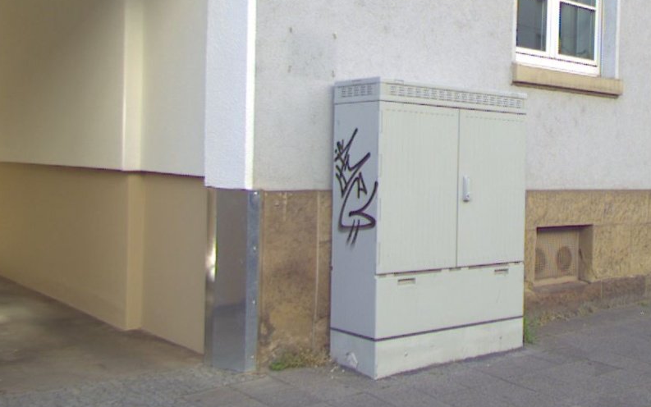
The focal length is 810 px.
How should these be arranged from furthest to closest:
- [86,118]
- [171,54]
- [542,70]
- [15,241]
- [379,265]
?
[15,241] > [86,118] > [542,70] > [171,54] > [379,265]

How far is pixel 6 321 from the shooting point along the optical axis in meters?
6.81

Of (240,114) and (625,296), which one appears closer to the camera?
(240,114)

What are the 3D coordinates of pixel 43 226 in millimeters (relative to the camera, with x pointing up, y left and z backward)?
(-203, 2651, -8297)

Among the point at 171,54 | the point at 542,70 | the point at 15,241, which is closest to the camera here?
the point at 171,54

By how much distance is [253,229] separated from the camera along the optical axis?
5.20 metres

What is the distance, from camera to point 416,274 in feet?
17.5

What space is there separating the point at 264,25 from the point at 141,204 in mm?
2103

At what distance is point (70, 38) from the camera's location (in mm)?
7413

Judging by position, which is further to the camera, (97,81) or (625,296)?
(625,296)

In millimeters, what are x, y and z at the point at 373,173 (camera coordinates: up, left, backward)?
(186, -312, -5192)

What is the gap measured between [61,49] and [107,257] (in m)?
1.94

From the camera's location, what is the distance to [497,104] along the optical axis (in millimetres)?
5691

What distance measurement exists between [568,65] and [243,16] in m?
3.41

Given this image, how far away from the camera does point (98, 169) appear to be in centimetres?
711

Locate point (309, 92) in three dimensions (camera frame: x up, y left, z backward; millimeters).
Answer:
(708, 97, -5449)

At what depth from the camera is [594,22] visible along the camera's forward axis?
7.53m

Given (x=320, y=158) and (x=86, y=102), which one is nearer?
(x=320, y=158)

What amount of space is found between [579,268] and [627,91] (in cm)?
171

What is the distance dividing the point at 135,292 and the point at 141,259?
0.25 metres

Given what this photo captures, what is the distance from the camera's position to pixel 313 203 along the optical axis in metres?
5.46

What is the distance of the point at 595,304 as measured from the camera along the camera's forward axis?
725 centimetres

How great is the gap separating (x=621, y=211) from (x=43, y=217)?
551 cm
